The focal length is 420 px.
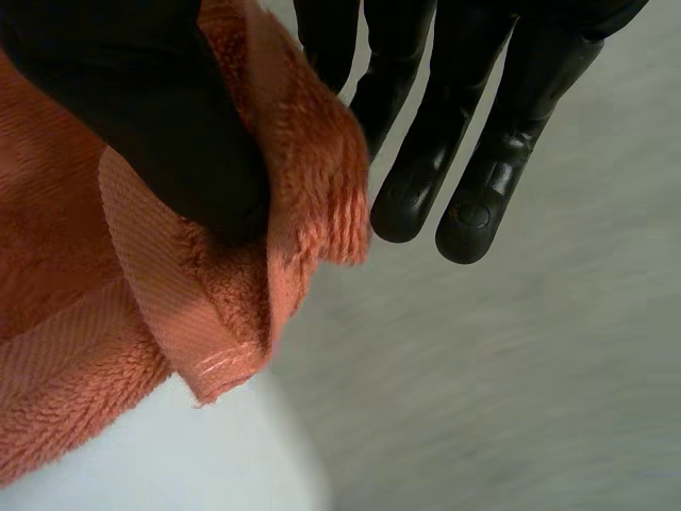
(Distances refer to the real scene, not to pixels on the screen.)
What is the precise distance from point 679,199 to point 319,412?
55.7 centimetres

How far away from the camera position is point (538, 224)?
1.767 ft

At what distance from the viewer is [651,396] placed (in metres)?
0.54

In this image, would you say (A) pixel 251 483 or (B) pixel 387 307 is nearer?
(A) pixel 251 483

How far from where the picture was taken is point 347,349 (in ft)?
2.03

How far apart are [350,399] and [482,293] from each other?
251 mm

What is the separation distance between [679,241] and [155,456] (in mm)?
629

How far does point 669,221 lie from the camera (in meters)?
0.51

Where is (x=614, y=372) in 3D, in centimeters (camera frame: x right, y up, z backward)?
(36.5, -15.8, -54.5)

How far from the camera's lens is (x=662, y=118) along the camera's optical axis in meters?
0.49

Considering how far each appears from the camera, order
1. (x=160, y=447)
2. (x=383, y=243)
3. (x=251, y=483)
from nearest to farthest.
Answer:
(x=160, y=447)
(x=251, y=483)
(x=383, y=243)

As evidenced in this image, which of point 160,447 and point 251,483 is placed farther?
point 251,483

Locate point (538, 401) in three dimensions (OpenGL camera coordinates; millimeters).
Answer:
(278, -206, -572)

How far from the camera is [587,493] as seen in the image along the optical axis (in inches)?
22.68

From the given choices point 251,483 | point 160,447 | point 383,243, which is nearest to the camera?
point 160,447

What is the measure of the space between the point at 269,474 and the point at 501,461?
33.0 centimetres

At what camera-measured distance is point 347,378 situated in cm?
62.7

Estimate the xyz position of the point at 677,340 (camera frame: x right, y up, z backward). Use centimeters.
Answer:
(43.0, -11.1, -52.4)

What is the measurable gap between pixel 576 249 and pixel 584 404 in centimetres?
21.1

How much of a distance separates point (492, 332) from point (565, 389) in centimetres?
12.3

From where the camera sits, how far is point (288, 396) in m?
0.65

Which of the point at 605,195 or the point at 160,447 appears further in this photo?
the point at 605,195

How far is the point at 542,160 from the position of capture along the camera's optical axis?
1.727 ft
